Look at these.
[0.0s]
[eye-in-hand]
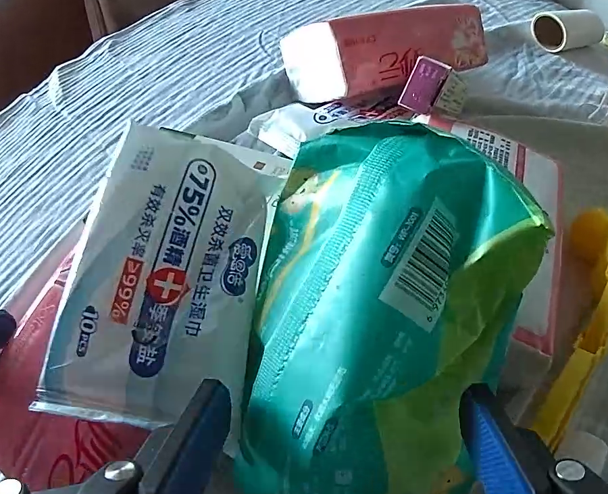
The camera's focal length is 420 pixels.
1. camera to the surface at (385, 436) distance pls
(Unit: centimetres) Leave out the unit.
10.2
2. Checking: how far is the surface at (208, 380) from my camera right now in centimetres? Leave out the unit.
11.0
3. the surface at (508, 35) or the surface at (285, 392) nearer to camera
surface at (285, 392)
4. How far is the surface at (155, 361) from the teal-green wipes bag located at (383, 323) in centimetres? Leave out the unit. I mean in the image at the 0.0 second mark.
7.2
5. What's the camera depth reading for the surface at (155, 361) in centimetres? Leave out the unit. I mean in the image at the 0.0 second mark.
12.2
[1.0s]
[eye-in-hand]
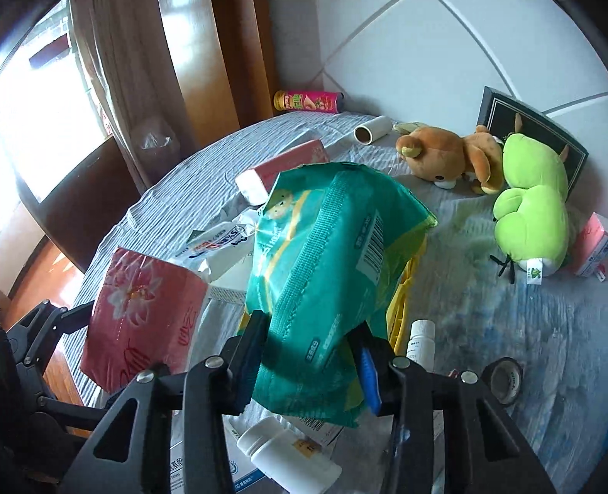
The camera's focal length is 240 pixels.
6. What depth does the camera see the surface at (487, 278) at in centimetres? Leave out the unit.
23.6
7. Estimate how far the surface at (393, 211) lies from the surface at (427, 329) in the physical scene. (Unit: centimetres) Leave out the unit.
14.0
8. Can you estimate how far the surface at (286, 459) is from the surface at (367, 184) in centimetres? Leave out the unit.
18.9
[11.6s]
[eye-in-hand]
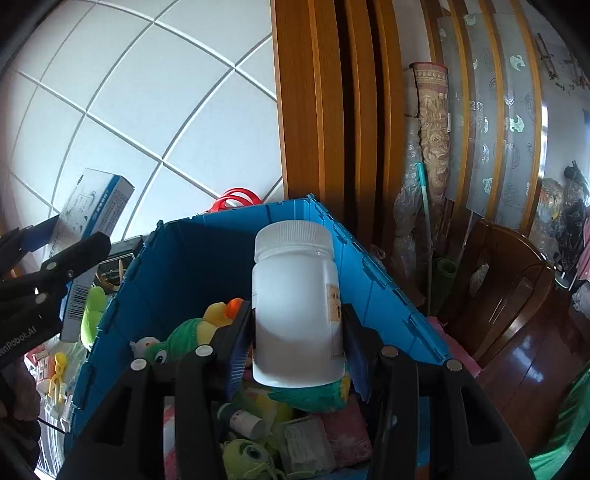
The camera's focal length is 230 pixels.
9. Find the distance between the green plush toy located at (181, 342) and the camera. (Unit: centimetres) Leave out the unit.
24.0
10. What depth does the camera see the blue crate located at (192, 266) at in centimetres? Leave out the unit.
58.0
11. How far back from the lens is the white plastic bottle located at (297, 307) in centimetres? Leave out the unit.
9.5
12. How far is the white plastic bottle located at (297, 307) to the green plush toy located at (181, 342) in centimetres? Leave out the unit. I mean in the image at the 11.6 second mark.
22.1
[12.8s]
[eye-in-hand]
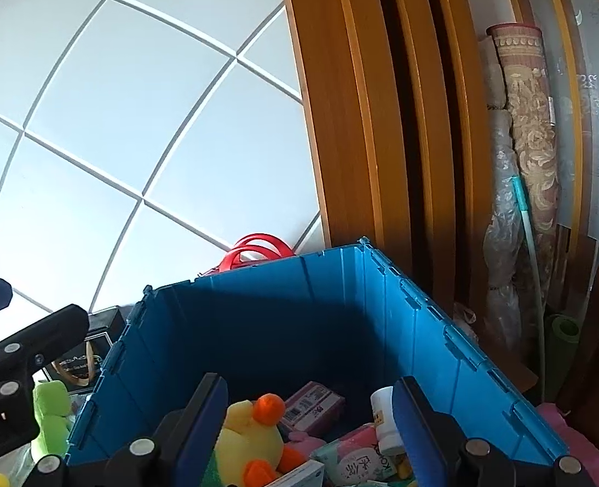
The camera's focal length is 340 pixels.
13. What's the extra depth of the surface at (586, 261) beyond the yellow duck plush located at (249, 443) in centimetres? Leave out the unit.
68.4
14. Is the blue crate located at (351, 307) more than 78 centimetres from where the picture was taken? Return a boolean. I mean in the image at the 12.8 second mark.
false
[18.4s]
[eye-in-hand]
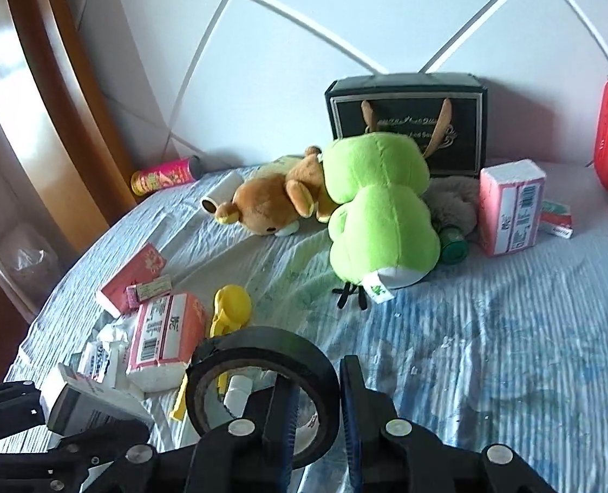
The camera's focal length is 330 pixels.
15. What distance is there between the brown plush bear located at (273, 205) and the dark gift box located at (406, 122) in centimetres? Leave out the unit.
27.0
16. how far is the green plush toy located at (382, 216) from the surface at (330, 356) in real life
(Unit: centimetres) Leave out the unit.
16.5
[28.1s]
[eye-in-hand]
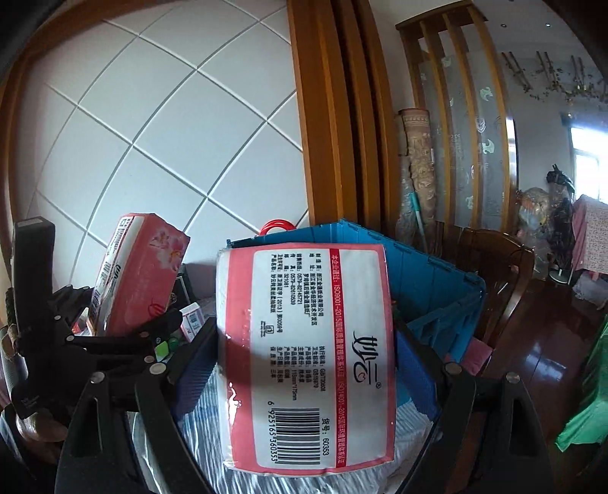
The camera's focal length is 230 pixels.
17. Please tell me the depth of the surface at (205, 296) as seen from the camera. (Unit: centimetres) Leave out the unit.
101.0
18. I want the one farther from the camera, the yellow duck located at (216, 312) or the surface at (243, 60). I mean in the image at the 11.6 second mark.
surface at (243, 60)
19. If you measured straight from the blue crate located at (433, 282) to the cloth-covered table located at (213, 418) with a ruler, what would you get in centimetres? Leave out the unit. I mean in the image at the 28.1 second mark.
58.6
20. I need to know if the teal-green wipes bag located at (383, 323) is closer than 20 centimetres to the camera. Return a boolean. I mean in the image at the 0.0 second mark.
true
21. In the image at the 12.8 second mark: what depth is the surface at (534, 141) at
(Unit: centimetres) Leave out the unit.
82.4
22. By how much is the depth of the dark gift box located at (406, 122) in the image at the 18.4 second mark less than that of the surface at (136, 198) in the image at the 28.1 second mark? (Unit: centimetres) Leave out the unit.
23.9
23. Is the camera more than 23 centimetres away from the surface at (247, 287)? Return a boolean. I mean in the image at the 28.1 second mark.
false
